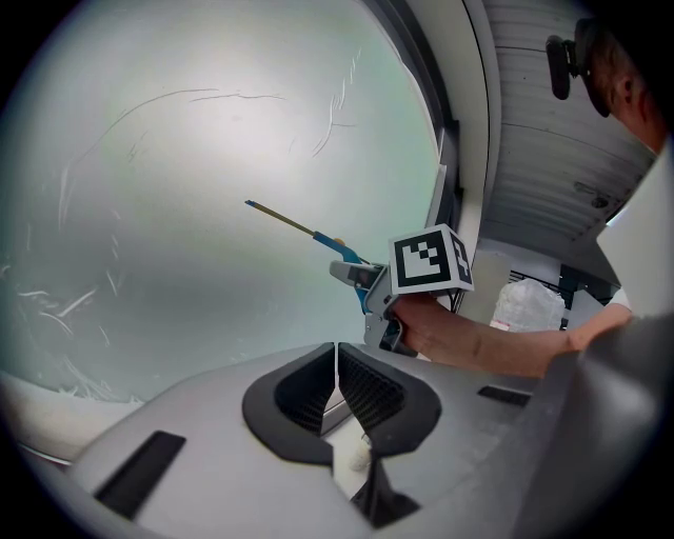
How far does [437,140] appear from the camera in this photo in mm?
899

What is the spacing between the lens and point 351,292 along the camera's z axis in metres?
0.454

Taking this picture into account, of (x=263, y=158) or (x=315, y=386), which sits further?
(x=263, y=158)

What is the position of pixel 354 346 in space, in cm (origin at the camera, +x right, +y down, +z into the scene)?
(1.3, 5.1, 9.6)

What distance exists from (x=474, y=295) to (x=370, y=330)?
1.844 meters

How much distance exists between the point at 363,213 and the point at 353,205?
0.048 meters

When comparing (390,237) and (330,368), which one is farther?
(390,237)

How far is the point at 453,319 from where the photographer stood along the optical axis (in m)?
0.149

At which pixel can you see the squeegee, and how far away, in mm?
(317, 233), 290 mm

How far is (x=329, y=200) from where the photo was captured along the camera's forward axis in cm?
30.3

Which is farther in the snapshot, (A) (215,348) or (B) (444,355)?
(A) (215,348)

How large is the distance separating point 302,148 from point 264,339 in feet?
1.164

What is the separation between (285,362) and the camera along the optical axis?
0.250 ft

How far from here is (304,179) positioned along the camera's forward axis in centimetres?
25.2

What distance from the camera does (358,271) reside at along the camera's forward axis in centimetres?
21.9

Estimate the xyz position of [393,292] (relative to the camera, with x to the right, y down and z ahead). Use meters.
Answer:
(0.060, 0.025, 0.156)

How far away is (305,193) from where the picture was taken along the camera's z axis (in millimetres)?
262

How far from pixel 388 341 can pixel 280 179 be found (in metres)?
0.277
